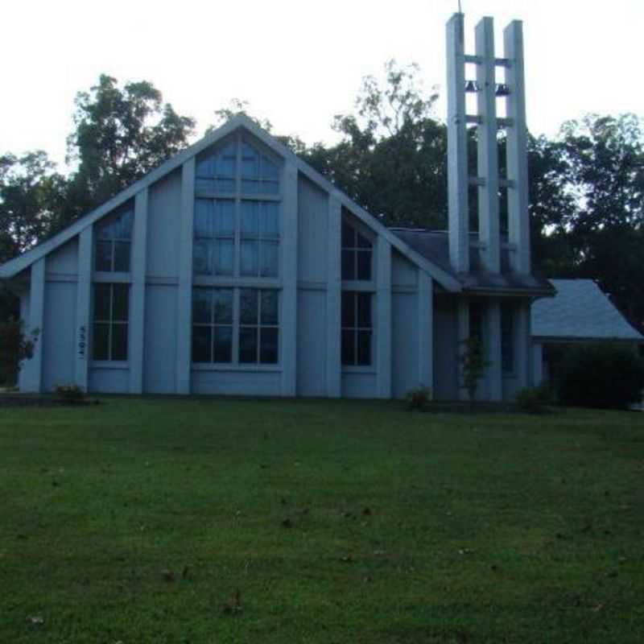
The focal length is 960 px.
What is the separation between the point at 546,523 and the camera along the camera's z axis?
26.2ft

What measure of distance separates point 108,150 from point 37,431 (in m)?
37.5

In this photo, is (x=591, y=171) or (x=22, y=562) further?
(x=591, y=171)

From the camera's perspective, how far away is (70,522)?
24.6ft

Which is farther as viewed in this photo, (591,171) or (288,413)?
(591,171)

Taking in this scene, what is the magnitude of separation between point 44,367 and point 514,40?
731 inches

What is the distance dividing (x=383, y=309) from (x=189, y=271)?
6.12 meters

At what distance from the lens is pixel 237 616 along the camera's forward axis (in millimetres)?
5246

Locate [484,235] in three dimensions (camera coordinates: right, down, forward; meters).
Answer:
(5.42, -2.89, 31.94)

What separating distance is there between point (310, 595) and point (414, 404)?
58.7 feet

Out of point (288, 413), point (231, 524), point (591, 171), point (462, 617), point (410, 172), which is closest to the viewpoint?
point (462, 617)

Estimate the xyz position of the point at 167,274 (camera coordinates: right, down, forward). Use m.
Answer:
(-4.72, -1.47, 29.27)

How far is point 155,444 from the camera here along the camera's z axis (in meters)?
13.2

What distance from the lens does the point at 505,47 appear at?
32.2 metres

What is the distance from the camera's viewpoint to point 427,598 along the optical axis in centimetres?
566

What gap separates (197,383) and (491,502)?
21074mm

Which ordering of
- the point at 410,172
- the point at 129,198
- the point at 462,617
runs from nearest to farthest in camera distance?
the point at 462,617 → the point at 129,198 → the point at 410,172

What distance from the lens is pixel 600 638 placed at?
200 inches

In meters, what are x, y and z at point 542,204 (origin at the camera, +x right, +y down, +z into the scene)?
(13.25, -7.05, 57.50)

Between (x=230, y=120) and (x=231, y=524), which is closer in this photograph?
(x=231, y=524)

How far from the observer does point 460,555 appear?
677 cm

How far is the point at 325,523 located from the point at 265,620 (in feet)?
8.34

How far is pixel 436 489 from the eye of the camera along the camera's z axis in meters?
9.49
